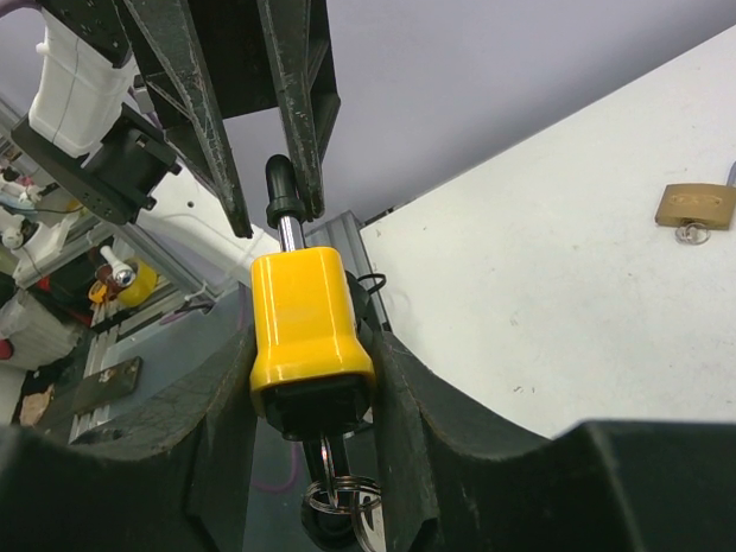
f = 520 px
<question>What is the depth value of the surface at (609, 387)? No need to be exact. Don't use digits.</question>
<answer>twenty inches</answer>
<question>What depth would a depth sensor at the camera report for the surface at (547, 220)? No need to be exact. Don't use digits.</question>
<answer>twenty-seven inches</answer>
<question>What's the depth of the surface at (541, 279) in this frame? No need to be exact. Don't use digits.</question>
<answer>twenty-five inches</answer>
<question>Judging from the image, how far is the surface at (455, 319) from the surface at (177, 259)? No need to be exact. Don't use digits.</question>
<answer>eighteen inches</answer>
